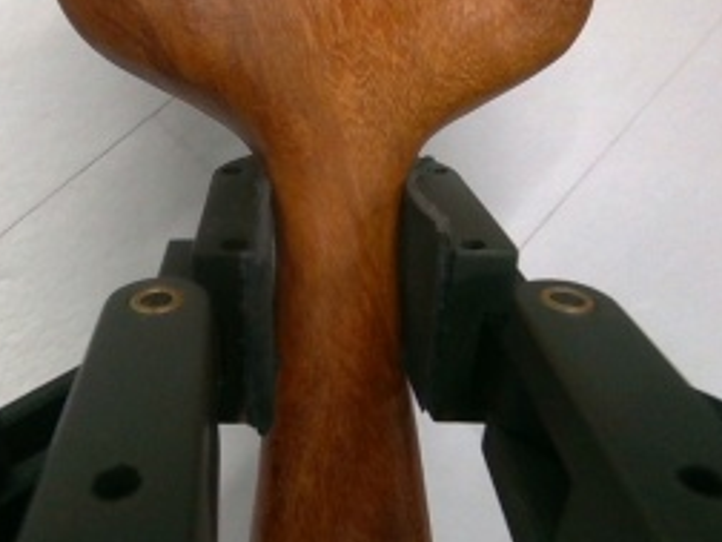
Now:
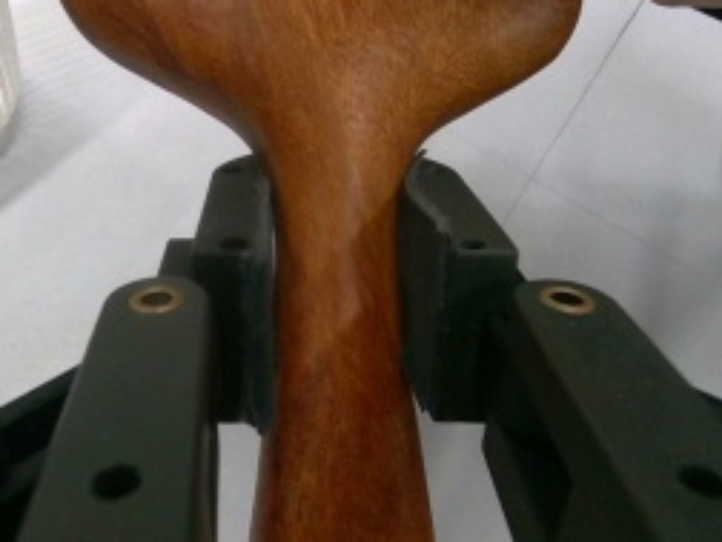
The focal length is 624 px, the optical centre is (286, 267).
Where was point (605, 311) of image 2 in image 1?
on the gripper
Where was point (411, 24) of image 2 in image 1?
moved
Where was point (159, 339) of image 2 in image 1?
on the gripper
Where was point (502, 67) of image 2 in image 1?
moved
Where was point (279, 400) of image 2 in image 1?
on the gripper
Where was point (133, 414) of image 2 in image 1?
on the gripper
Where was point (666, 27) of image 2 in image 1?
out of view
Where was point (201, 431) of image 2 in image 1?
on the gripper
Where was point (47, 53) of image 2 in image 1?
out of view
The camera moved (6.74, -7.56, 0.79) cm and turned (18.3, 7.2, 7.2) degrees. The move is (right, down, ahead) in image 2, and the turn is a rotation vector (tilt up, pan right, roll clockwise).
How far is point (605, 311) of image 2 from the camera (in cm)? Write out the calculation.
Same point in image 1: it moves with the camera, so can't triangulate
Depth ~ 7.5 cm
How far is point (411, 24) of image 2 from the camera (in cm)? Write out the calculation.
Same point in image 1: it moved, so can't triangulate
Depth ~ 9.9 cm
